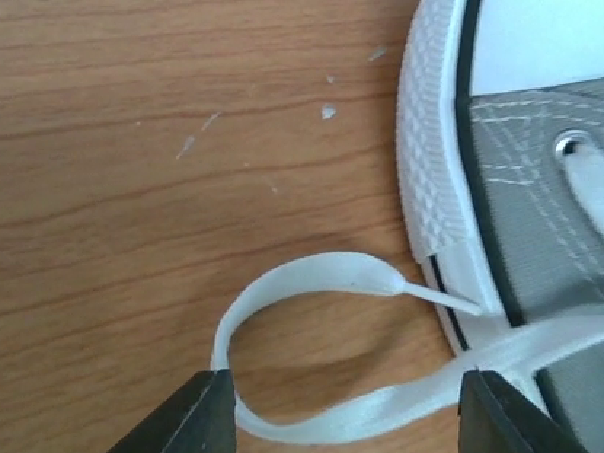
[INFO] pixel (x=597, y=194) distance from lens: 11.7 centimetres
[INFO] pixel (x=543, y=5) distance from lens: 12.4 centimetres
[INFO] pixel (x=440, y=310) distance from lens: 14.5 centimetres
[INFO] pixel (x=594, y=437) distance from lens: 12.1 centimetres
